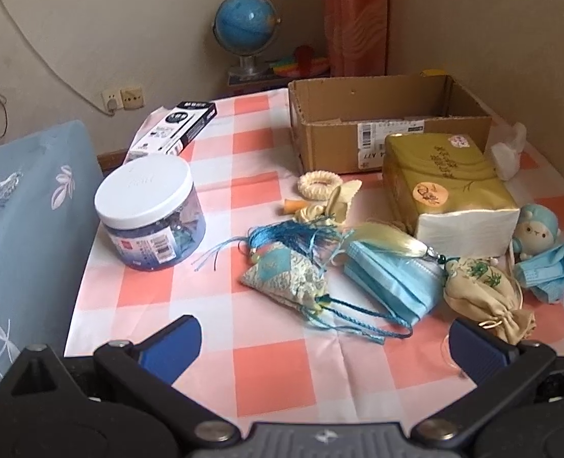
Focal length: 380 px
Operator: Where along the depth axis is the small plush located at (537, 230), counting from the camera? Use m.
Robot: 0.28 m
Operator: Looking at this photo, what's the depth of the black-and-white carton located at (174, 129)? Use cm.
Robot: 52 cm
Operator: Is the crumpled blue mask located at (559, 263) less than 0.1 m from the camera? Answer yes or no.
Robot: no
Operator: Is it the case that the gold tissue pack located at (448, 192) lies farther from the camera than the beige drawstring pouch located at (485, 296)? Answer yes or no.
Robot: yes
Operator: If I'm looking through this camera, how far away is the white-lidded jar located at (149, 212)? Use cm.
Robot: 31 cm
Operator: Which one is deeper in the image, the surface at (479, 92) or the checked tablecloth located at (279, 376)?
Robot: the surface at (479, 92)
